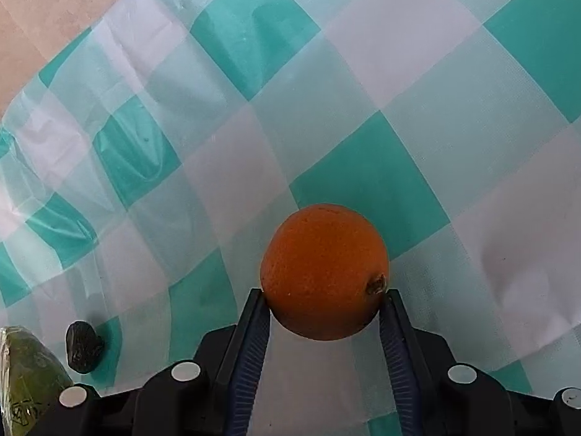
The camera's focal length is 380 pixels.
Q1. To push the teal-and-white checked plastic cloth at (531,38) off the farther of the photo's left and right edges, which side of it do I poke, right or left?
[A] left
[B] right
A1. B

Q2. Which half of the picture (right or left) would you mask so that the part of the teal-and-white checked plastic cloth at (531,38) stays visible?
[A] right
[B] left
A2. B

